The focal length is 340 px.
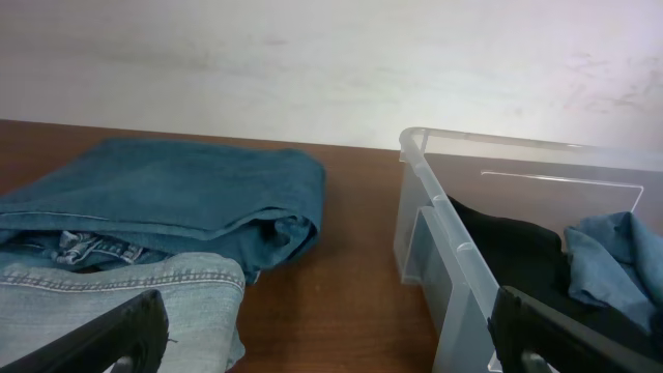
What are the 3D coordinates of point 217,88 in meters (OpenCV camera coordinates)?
(-0.200, -0.171, 0.578)

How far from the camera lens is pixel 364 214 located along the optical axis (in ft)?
1.46

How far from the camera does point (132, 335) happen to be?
7.9cm

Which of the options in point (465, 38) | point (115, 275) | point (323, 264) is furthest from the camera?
point (465, 38)

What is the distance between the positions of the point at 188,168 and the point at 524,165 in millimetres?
384

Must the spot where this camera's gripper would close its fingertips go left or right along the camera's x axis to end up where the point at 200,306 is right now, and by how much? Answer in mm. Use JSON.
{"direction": "left", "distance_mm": 83}

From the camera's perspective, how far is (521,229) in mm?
355

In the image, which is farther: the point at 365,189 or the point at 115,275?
the point at 365,189

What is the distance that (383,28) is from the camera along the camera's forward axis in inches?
21.38

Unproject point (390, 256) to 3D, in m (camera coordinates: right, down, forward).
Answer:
(0.063, 0.077, 0.375)

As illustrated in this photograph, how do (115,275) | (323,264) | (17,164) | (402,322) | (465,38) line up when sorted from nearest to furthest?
(115,275)
(402,322)
(323,264)
(17,164)
(465,38)

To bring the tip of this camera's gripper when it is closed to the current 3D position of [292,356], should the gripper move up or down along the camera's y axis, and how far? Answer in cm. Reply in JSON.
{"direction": "down", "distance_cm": 9.8}

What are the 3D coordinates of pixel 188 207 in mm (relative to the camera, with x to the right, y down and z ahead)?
(-141, 19, 325)

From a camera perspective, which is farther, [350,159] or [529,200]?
[350,159]

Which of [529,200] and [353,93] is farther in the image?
[353,93]

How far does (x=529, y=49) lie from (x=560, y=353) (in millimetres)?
643

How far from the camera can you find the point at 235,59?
555mm

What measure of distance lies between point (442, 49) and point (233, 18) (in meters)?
0.34

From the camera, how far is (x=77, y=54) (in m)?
0.54

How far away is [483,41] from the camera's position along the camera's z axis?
0.56m

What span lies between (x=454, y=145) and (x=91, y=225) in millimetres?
346

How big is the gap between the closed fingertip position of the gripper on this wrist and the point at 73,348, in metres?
0.06

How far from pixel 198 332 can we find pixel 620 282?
1.105ft

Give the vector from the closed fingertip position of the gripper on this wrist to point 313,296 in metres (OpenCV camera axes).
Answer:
(-0.017, 0.069, 0.220)

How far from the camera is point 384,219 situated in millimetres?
439

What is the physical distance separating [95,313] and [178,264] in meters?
0.06

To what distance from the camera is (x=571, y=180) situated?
1.223 ft
